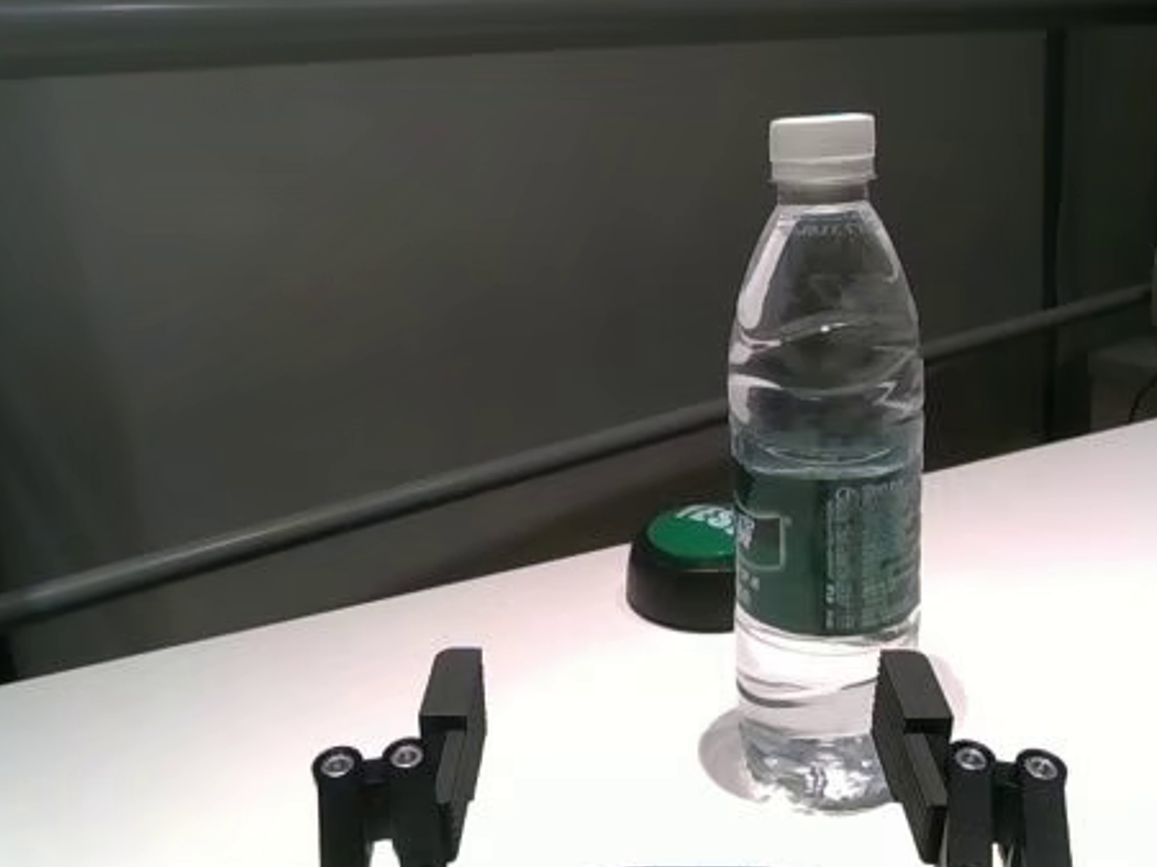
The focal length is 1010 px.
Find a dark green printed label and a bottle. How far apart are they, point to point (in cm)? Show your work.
Dark green printed label: at (827, 547), depth ≈ 30.7 cm
Bottle: at (827, 332), depth ≈ 29.4 cm
Gap in the image plane ≈ 6.5 cm
Depth gap = 30.7 - 29.4 = 1.3 cm
Total distance = sqrt(gap in the image plane^2 + depth gap^2) = sqrt(6.5^2 + 1.3^2) = 6.6 cm
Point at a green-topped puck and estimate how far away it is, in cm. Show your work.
Position in the image: (678, 575)
Edge pixels: (679, 509), (679, 627)
Size in the image = 627 - 509 = 118 px
True size ≈ 5.8 cm
Depth = focal length * true size / size in the image = 1010 * 5.8 / 118 = 49.6 cm
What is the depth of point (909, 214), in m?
1.275
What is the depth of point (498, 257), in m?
0.987
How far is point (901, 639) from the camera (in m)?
0.325
